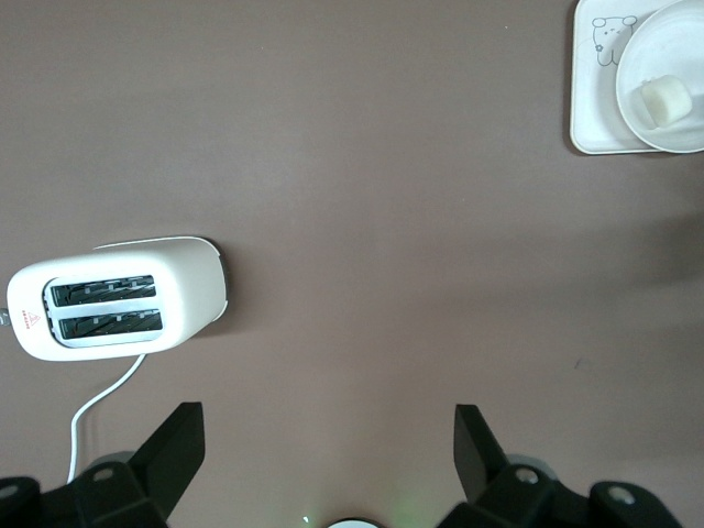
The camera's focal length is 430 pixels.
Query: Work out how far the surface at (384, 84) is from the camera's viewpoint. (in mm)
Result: 607 mm
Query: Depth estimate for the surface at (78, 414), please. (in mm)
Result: 703 mm
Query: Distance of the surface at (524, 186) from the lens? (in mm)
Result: 625 mm
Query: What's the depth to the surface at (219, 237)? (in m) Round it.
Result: 0.65 m
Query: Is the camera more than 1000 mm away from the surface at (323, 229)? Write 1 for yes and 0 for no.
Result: 0
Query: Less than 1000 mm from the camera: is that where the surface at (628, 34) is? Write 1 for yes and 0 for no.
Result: 1
